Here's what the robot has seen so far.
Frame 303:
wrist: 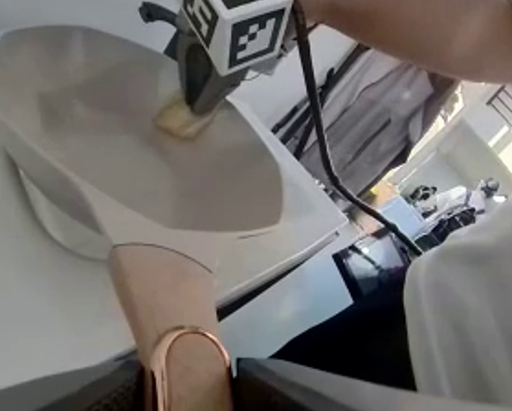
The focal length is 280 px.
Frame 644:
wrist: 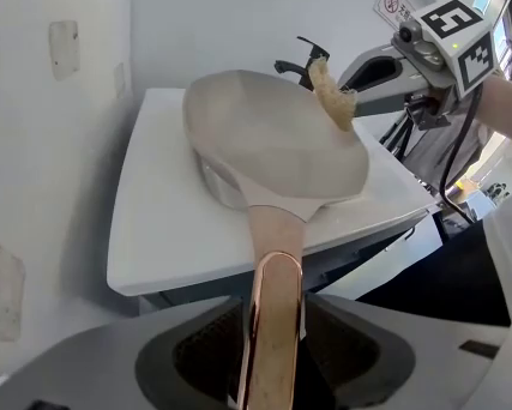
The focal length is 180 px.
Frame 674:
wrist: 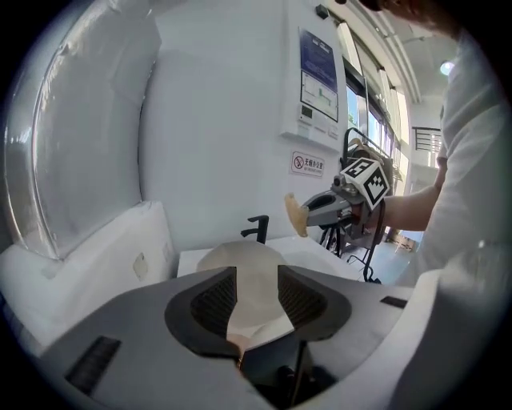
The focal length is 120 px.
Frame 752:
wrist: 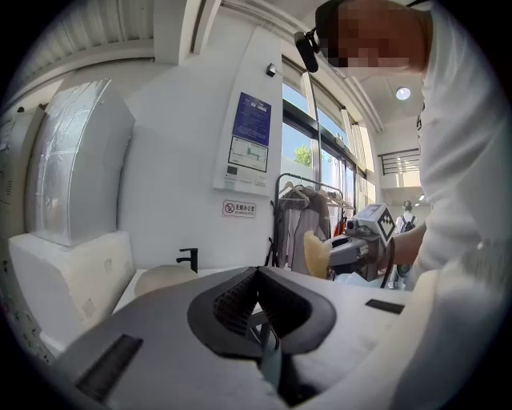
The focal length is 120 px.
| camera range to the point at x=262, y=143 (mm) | 897 |
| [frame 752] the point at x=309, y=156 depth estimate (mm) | 1716 |
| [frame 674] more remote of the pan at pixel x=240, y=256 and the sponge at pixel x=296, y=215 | pan |
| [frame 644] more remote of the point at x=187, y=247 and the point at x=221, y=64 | point at x=221, y=64 |
